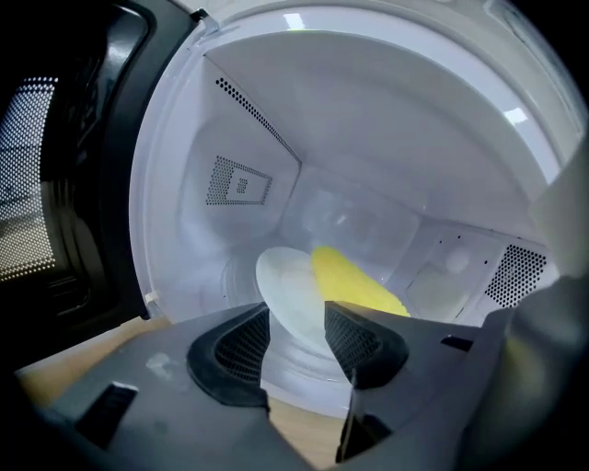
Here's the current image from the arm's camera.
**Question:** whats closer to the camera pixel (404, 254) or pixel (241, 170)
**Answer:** pixel (241, 170)

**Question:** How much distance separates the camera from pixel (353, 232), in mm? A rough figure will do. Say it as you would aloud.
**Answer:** two hundred eighty millimetres

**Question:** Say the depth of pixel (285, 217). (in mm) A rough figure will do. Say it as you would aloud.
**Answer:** three hundred five millimetres

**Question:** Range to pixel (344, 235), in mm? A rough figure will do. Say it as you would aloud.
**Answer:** two hundred eighty-six millimetres

